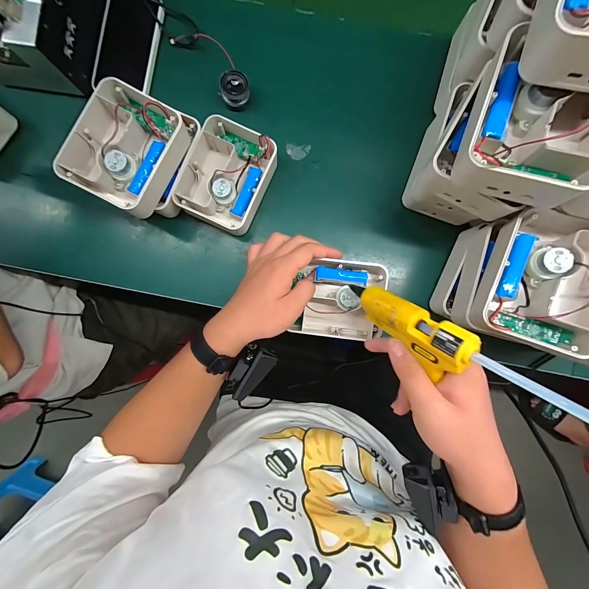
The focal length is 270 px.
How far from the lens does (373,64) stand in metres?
0.403

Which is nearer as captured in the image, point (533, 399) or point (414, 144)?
point (414, 144)

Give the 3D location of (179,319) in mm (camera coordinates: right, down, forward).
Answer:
(-252, 55, 591)

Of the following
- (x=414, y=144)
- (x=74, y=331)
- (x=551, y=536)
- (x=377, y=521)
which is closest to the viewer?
(x=377, y=521)

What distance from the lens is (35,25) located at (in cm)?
30.3

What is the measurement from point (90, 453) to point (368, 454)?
35.5cm

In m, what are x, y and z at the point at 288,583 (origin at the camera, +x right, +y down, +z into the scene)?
(-0.004, 0.206, 0.192)

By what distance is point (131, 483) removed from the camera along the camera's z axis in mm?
282

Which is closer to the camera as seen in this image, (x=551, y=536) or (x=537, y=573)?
(x=537, y=573)

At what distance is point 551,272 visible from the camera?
261mm

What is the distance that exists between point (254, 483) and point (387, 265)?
310mm

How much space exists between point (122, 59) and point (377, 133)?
0.405 metres

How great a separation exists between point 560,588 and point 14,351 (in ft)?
6.699

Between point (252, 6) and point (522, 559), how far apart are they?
0.760m

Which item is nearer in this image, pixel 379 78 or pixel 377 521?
pixel 377 521

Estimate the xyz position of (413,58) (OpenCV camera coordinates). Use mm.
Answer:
(173, -343, 393)

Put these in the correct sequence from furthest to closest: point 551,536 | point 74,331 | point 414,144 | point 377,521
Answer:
point 551,536 → point 74,331 → point 414,144 → point 377,521

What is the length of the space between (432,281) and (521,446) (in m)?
1.381

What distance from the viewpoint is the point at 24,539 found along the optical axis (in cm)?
21.5

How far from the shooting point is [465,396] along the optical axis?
0.767 feet

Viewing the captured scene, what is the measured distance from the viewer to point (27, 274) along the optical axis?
1.449 ft

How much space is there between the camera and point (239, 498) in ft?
0.818

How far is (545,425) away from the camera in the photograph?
110.6cm
